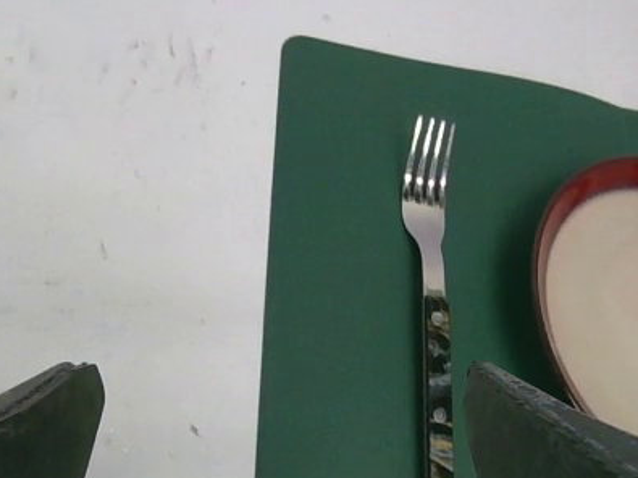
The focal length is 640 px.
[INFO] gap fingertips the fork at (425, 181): 22.1 centimetres
